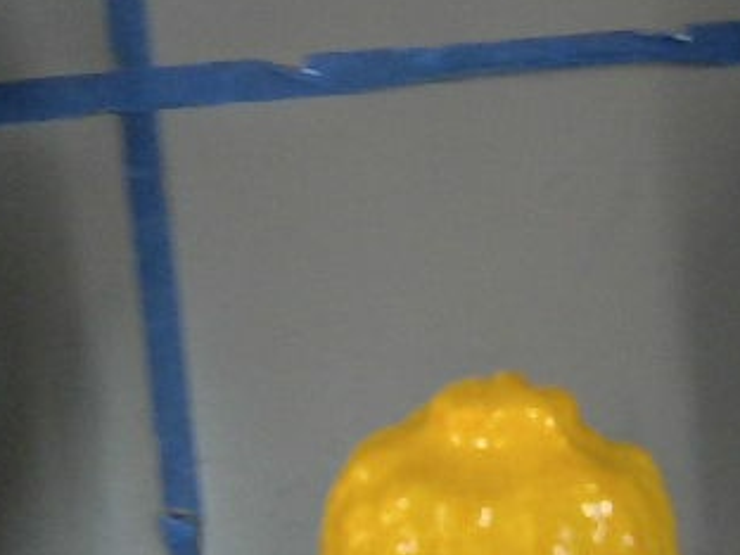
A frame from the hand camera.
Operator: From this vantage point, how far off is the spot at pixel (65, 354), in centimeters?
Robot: 27.3 cm
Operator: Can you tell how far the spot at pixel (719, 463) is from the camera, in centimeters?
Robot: 26.0 cm
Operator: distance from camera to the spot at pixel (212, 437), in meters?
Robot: 0.272 m
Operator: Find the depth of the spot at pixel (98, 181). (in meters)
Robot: 0.269 m
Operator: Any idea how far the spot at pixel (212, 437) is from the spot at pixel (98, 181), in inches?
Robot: 2.7 in
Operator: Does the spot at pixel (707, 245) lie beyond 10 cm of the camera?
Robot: yes
